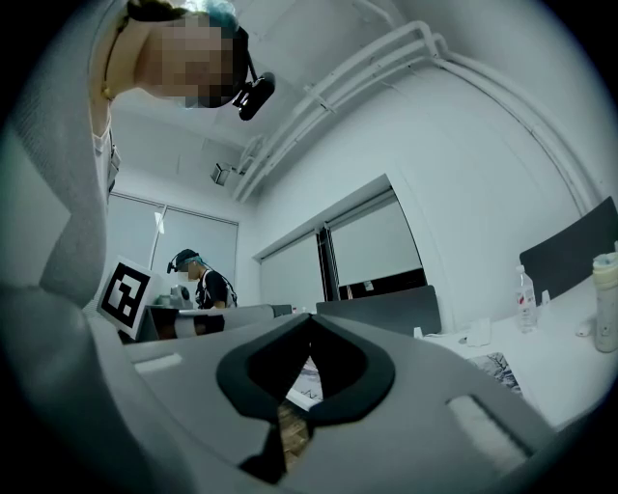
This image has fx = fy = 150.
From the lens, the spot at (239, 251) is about 207 cm away.
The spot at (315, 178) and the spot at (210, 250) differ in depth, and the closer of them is the spot at (315, 178).
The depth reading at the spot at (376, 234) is 107 cm.
